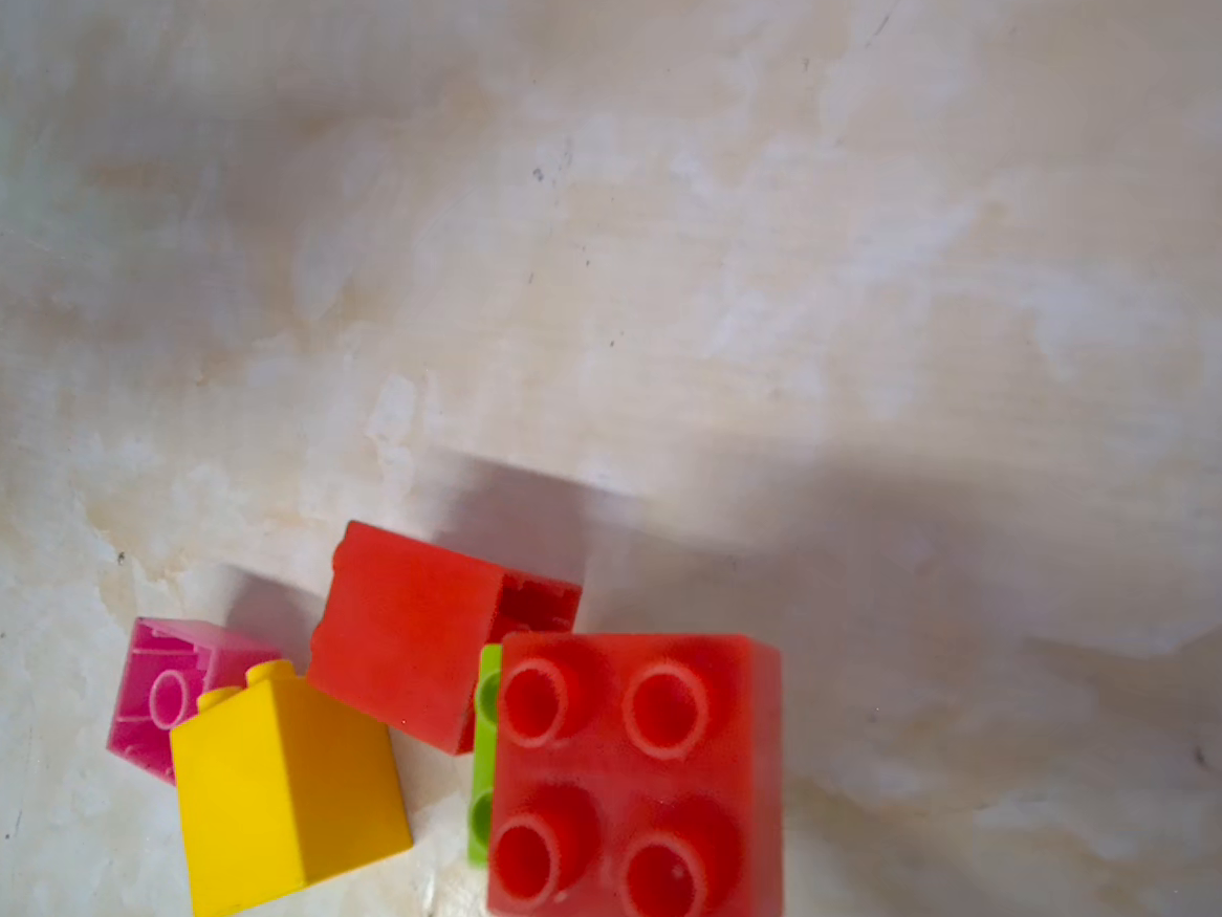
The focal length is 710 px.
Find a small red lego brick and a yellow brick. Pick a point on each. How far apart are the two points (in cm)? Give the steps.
Small red lego brick: at (636, 769), depth ≈ 8.1 cm
Yellow brick: at (280, 760), depth ≈ 14.1 cm
Offset in the image plane ≈ 6.8 cm
Depth offset = 14.1 − 8.1 = 6.0 cm
Total distance = √(offset in the image plane² + depth offset²) = √(6.8² + 6.0²) = 9.1 cm
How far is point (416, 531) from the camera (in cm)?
17.3
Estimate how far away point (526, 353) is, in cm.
16.6
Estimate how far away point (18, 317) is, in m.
0.270
